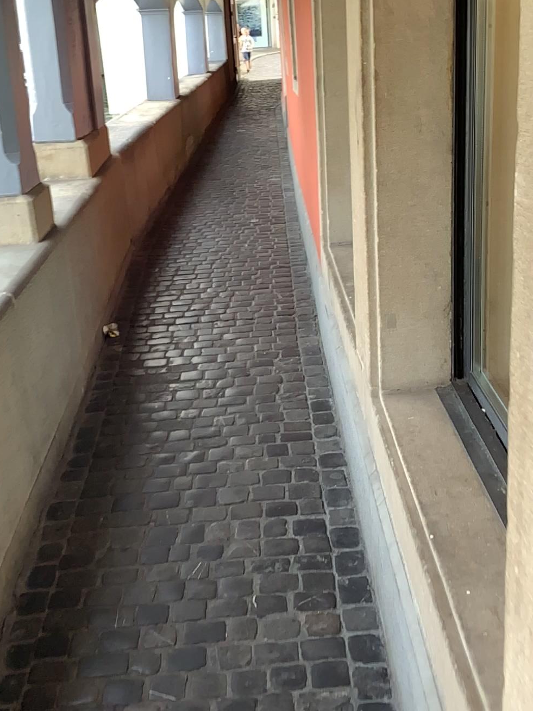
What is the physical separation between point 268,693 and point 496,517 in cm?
72

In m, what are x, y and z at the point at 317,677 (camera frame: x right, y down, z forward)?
(0.12, 0.74, 2.06)

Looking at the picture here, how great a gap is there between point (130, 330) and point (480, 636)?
3148 millimetres

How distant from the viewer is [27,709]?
6.69 ft

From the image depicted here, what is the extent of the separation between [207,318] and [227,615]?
7.37ft

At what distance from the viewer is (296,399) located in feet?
11.4

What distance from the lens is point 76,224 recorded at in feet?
13.3

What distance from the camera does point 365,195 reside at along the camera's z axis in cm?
209

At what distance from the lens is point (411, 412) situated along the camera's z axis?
2.14 meters

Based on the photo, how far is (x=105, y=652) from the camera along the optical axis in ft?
7.19

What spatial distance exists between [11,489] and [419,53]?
1.62 m

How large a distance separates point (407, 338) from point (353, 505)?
568 millimetres

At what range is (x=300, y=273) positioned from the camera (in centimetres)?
493

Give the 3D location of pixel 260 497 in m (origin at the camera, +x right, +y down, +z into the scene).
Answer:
(-0.02, 0.45, 2.80)

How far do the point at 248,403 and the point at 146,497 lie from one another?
72cm

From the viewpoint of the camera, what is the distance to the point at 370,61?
1959mm

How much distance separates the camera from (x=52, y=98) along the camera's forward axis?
4.51 metres

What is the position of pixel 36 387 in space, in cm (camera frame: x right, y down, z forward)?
(-75, 10, 286)
